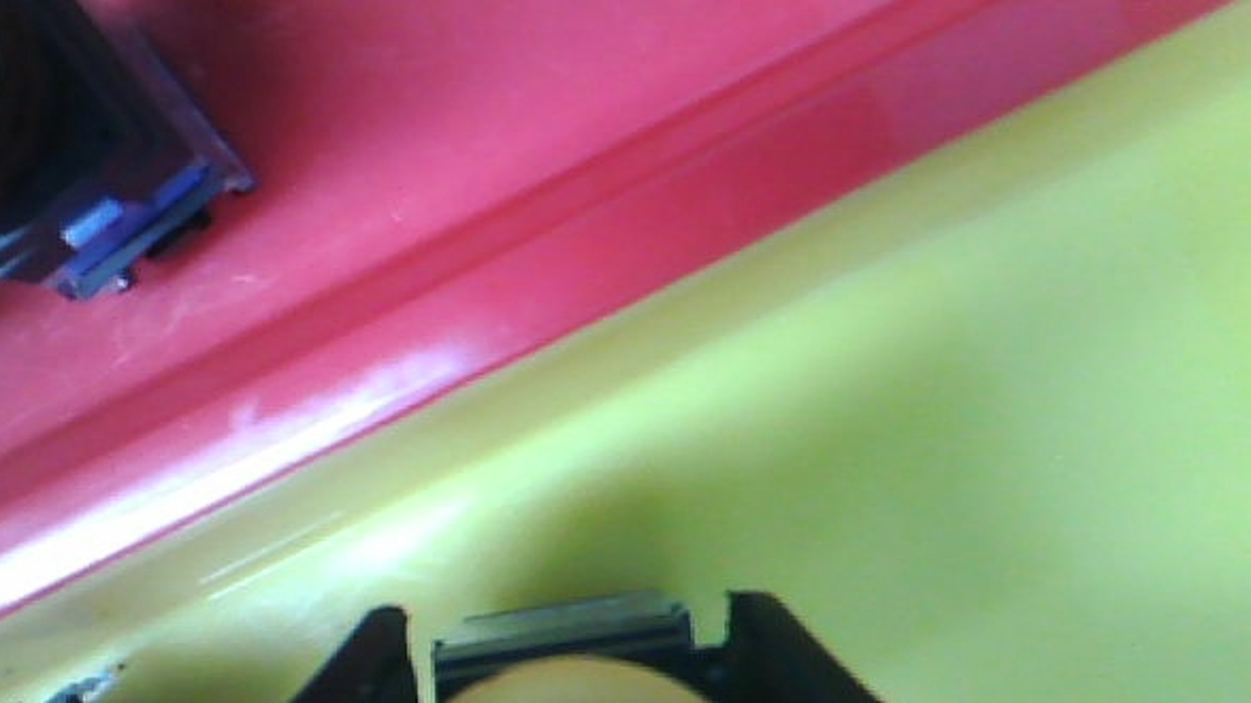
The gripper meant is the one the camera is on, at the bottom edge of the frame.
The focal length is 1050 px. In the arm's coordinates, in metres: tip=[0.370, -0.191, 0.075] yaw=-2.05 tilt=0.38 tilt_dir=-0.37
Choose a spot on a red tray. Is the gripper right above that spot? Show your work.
Red tray: pixel (506, 122)
Where the gripper would land: (589, 685)
Error right in the picture ≈ -0.013 m
Error up in the picture ≈ 0.078 m
Picture right, in the arm's axes = (cos(yaw), sin(yaw)) = (cos(-2.05), sin(-2.05)) = (-0.461, -0.887)
Picture up, in the arm's axes = (-sin(yaw), cos(yaw)) = (0.887, -0.461)
Move = error right × picture right + error up × picture up = -0.013 × (-0.461, -0.887) + 0.078 × (0.887, -0.461) = (0.075, -0.024) m
New position = tip + move = (0.370, -0.191) + (0.075, -0.024) = (0.445, -0.215) m
Length of the move = √(0.075² + (-0.024)²) = 0.079 m
Lined up (within 0.02 m)? 0.079 ≥ 0.02, so no
